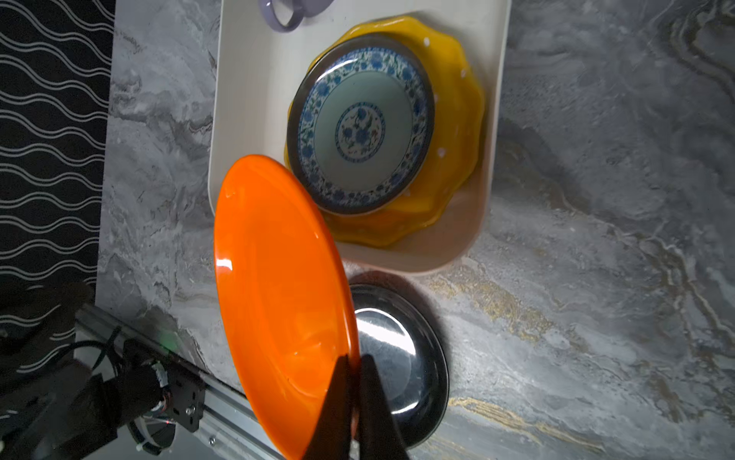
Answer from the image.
1. What depth does the camera see pixel (x=427, y=52) at, in centimetres?
23.2 centimeters
2. Which has the larger depth value, pixel (x=650, y=209) or pixel (x=133, y=418)?
pixel (x=133, y=418)
3. What's the distance to pixel (x=315, y=58) from the camera position, in centimetres?
27.4 centimeters
4. Please tell me whether pixel (x=72, y=136) or pixel (x=174, y=96) is farther from the camera.
pixel (x=72, y=136)
